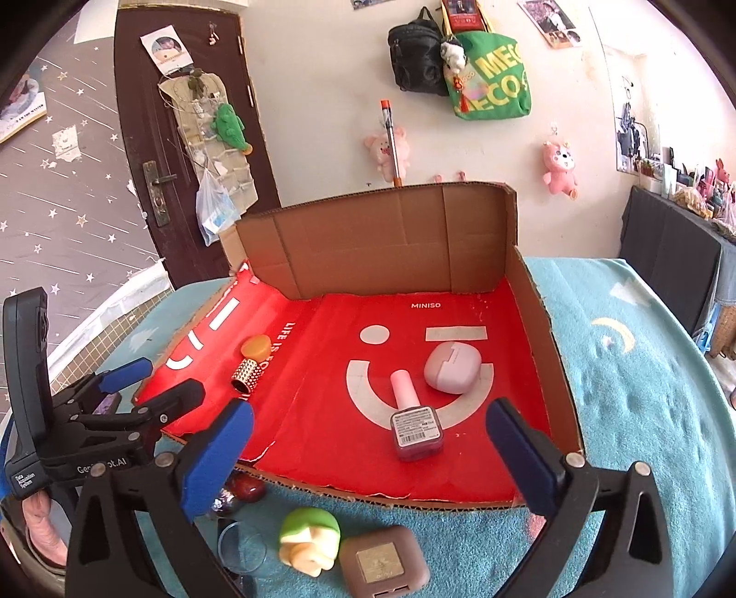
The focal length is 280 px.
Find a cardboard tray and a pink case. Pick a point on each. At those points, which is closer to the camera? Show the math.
Cardboard tray: at (543, 349), depth ≈ 17.4 cm
Pink case: at (454, 368), depth ≈ 21.8 cm
Comparison: 17.4 < 21.8
Answer: cardboard tray
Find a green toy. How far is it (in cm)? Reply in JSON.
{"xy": [310, 537], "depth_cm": 12.2}
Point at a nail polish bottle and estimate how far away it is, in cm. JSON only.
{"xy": [414, 426], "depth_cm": 18.5}
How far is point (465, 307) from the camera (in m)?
0.316
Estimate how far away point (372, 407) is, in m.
0.229
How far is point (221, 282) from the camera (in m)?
0.558
